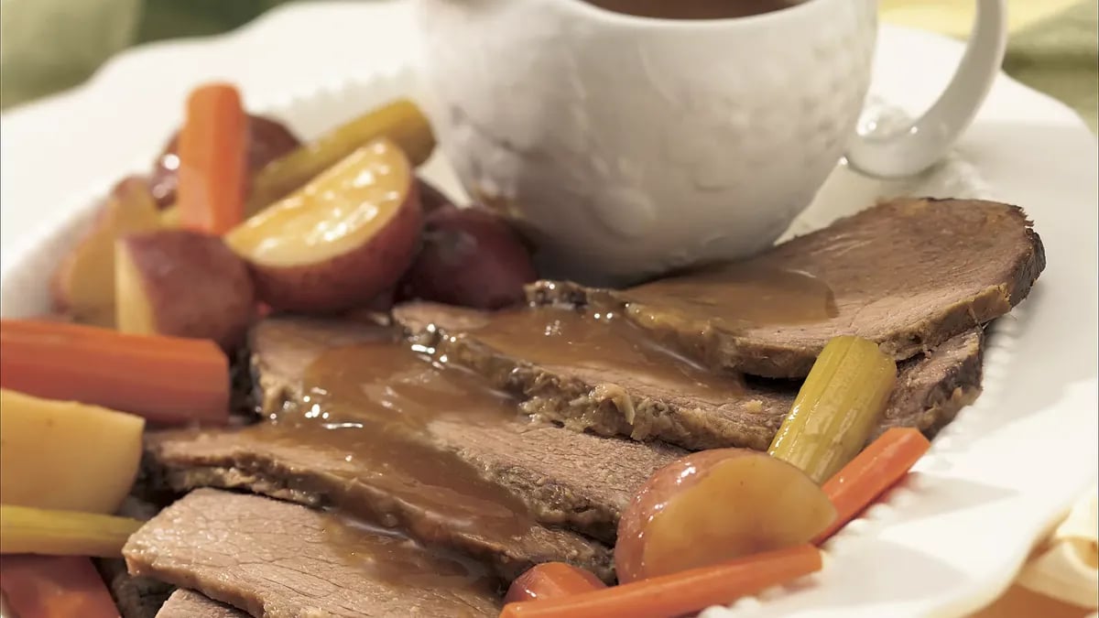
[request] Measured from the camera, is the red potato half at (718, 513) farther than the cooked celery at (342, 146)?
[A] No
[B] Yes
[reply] [A] No
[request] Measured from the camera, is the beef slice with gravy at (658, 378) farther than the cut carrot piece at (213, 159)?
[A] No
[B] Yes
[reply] [A] No
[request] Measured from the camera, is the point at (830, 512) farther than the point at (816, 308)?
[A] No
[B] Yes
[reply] [A] No
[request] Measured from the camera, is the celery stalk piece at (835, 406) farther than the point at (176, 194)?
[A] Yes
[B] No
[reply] [B] No
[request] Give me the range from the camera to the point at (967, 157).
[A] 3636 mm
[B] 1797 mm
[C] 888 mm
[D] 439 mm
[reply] [D] 439 mm
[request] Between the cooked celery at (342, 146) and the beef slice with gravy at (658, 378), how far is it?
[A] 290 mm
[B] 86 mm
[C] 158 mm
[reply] [C] 158 mm
